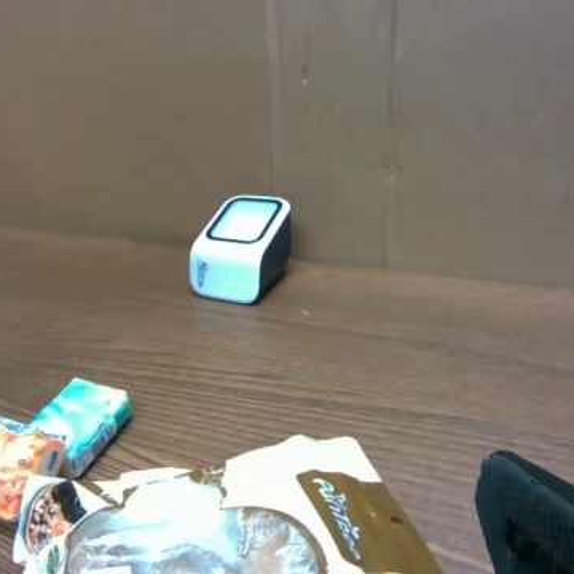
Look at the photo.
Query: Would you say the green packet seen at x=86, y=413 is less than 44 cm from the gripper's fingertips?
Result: Yep
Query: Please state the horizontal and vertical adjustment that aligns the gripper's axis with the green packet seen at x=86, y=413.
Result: Left 10.8 cm, down 17.1 cm
